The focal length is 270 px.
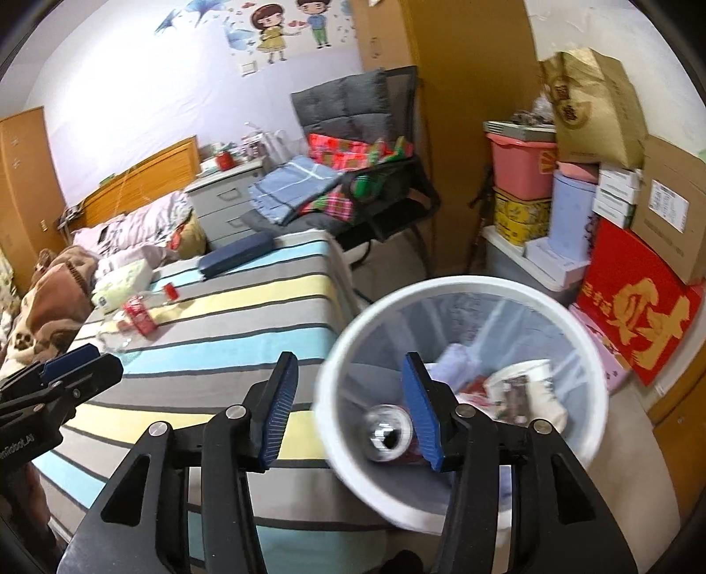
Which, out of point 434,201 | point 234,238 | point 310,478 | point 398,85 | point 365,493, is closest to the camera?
point 365,493

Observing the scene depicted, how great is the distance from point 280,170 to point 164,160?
976mm

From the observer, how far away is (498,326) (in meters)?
0.264

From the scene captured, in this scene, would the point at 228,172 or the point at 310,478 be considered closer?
the point at 310,478

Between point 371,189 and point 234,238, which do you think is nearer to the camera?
point 371,189

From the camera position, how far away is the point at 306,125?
82.4 centimetres

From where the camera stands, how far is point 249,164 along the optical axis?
3.453 ft

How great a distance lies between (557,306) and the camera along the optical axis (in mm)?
200

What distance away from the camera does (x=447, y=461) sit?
61 millimetres

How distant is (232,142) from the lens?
4.309 ft

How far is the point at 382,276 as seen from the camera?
1.209 m

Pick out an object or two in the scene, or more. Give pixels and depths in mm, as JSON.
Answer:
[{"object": "drink can", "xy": [388, 433], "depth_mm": 186}, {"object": "crumpled paper cup", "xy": [524, 389], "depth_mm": 203}, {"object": "bin", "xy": [335, 375], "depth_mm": 213}]

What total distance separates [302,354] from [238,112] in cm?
156.7

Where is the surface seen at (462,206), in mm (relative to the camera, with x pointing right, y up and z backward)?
(438, 323, -920)

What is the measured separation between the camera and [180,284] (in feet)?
1.427

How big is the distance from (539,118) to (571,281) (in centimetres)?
54.9

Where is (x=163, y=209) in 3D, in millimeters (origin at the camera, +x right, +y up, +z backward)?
(-904, 408, -1079)

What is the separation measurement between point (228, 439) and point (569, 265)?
35.12 inches
